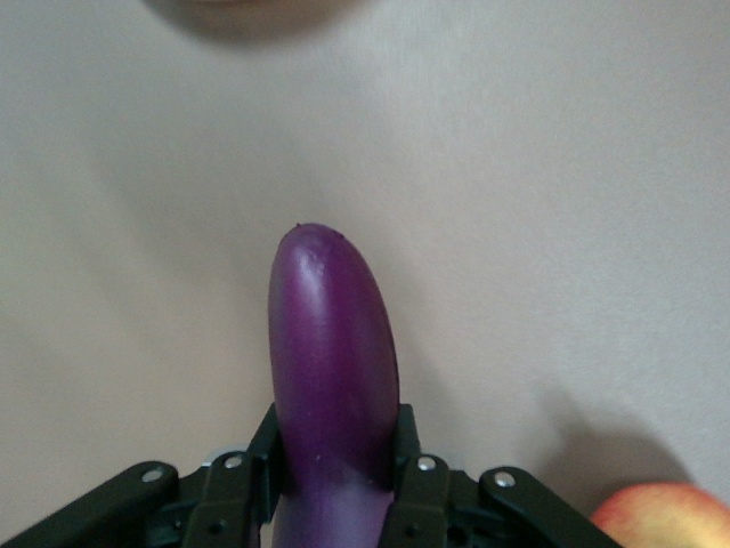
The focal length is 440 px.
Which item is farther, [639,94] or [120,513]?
[639,94]

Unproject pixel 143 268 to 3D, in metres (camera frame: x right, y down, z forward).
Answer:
(-0.134, -0.006, 0.262)

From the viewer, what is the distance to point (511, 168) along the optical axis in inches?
8.60

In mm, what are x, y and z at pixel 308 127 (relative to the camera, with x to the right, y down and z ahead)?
(-32, -81, 235)

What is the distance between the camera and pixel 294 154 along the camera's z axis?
23.8cm

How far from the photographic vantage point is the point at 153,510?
0.338 feet

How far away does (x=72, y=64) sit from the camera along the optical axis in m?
0.258

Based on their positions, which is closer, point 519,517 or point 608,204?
point 519,517

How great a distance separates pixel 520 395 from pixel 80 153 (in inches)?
11.33

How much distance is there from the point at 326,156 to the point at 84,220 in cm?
15.6

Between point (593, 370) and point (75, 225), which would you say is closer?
point (593, 370)

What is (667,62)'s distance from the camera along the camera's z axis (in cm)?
20.1

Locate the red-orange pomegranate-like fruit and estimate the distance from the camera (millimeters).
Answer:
(667, 520), 192 millimeters

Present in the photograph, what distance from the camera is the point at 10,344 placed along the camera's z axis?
286mm

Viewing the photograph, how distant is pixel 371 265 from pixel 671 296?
14.7 cm

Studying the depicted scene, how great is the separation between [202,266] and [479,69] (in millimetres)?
183

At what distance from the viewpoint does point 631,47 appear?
20.3cm

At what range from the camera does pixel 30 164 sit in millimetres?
270

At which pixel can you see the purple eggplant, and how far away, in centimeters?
(331, 343), 12.4 centimeters
